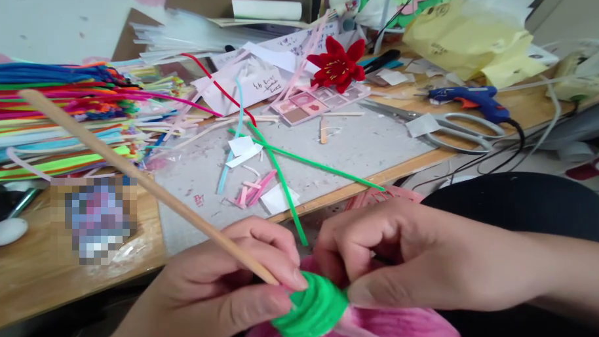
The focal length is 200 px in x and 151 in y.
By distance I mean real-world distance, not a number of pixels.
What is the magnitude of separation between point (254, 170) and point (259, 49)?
37.2cm

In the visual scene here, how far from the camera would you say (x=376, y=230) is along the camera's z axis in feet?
0.38

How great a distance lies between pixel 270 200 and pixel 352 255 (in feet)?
0.61

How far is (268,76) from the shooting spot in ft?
1.33

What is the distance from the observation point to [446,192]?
0.32 m

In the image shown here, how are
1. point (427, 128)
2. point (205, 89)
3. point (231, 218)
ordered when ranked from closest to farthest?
point (231, 218), point (427, 128), point (205, 89)

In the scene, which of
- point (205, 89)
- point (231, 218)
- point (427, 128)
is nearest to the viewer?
point (231, 218)

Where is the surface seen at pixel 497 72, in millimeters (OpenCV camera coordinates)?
(351, -228, 368)

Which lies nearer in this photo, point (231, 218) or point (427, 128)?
point (231, 218)

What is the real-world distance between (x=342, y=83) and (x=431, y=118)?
198 millimetres

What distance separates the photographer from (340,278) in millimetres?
126

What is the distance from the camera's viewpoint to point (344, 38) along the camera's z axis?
49.8 centimetres

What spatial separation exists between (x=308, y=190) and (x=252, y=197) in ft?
0.27

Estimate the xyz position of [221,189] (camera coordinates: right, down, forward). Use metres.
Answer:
(-0.121, 0.043, 0.315)

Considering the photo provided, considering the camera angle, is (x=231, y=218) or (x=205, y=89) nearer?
(x=231, y=218)

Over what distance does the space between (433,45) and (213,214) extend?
57.1cm

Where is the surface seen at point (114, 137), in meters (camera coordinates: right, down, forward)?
(-0.290, -0.064, 0.311)

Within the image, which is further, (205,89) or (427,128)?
(205,89)

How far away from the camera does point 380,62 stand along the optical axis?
48.4 centimetres

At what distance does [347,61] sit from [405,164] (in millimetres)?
291

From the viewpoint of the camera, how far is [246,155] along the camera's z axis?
0.35 m

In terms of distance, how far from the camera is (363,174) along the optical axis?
0.31 metres

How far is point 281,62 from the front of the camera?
452 millimetres
